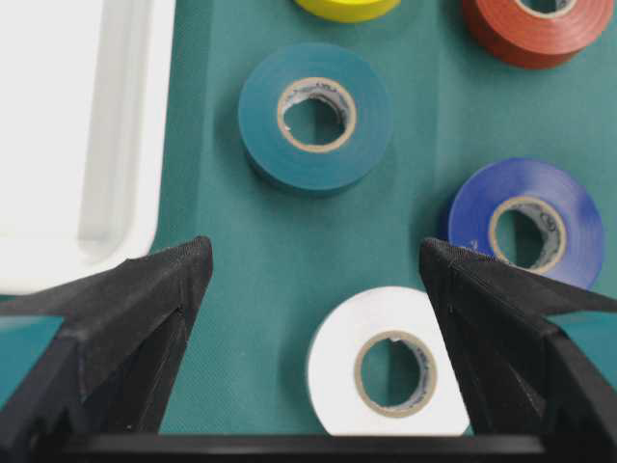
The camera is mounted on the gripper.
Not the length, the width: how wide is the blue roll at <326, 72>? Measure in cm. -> 7.1 cm
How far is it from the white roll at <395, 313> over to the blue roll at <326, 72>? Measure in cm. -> 11.6 cm
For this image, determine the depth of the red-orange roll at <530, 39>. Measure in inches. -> 11.8 in
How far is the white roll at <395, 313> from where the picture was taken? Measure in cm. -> 27.2 cm
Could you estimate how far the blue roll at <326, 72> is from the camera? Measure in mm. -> 288 mm
